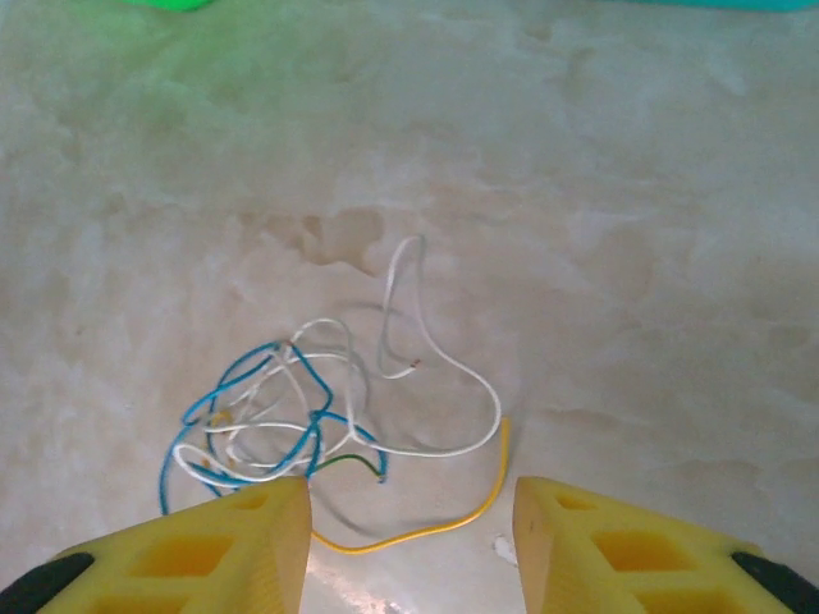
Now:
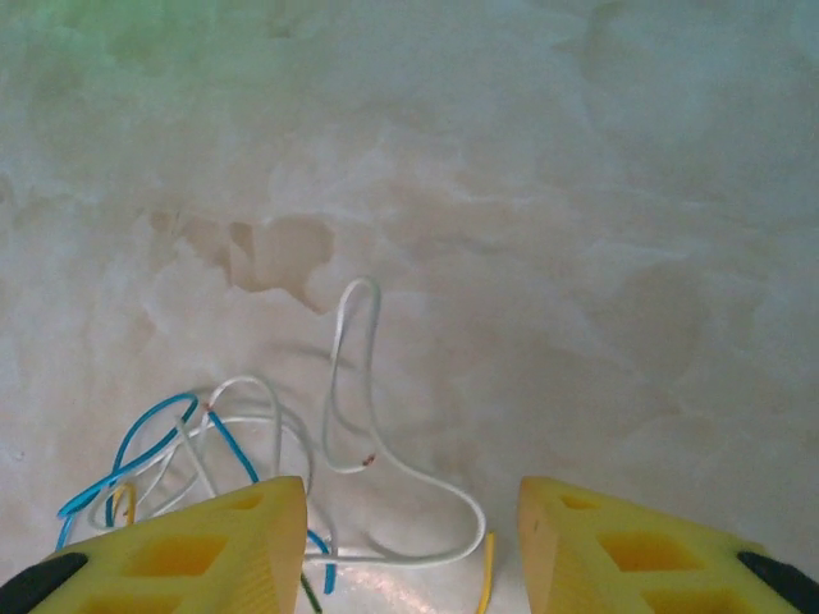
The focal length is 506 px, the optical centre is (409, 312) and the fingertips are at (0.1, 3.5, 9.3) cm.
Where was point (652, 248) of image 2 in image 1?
[617, 214]
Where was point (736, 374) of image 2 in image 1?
[679, 296]
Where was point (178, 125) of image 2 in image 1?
[262, 149]
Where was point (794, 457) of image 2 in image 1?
[721, 350]
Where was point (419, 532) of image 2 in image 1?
[448, 429]
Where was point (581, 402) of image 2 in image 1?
[570, 324]
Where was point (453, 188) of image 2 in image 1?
[474, 182]
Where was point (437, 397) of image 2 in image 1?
[464, 329]
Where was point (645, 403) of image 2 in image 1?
[615, 321]
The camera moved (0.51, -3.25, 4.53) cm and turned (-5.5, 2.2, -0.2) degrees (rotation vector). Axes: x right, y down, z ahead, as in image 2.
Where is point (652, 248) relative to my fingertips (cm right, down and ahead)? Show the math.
Match in image 1: (617, 214)
Lens distortion: small
With the camera's turn undone = (617, 214) rotated by (5.5, -2.2, 0.2) degrees = (600, 165)
Shift in y = 165 - 248 = -83 px
Pixels from centre = 165 - 312 = -147 px
Depth = (focal length * move down - pixels from centre * move ahead) / shift = (506 * (-3.25) - (-147) * 4.53) / (-83) = (-1644.5 - (-665.91)) / (-83) = -978.59 / (-83) = 11.8 cm
Right of the camera = (x - centre x) * depth / focal length = (652 - 409) * 11.8 / 506 = 5.7 cm
Down from the camera = (y - centre y) * depth / focal length = (248 - 312) * 11.8 / 506 = -1.5 cm
Offset = (right, down, depth) - fingertips = (5.7, -1.5, 11.8) - (0.1, 3.5, 9.3) = (5.6, -5.0, 2.5) cm
Between the fingers? no
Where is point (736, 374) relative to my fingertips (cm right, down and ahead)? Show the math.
Match in image 1: (679, 296)
Lens distortion: small
With the camera's turn undone = (679, 296) rotated by (5.5, -2.2, 0.2) degrees = (657, 249)
Shift in y = 249 - 374 = -125 px
Pixels from centre = 249 - 312 = -63 px
Depth = (focal length * move down - pixels from centre * move ahead) / shift = (506 * (-3.25) - (-63) * 4.53) / (-125) = (-1644.5 - (-285.39)) / (-125) = -1359.11 / (-125) = 10.9 cm
Right of the camera = (x - centre x) * depth / focal length = (736 - 409) * 10.9 / 506 = 7.0 cm
Down from the camera = (y - centre y) * depth / focal length = (374 - 312) * 10.9 / 506 = 1.3 cm
Offset = (right, down, depth) - fingertips = (7.0, 1.3, 10.9) - (0.1, 3.5, 9.3) = (6.9, -2.2, 1.6) cm
Between the fingers? no
